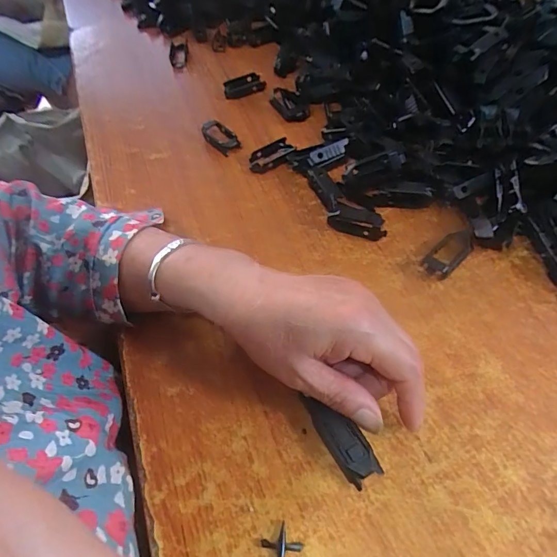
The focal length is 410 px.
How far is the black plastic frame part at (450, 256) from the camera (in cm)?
33.4
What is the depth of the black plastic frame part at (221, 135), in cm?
43.3
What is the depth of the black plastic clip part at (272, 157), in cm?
41.2
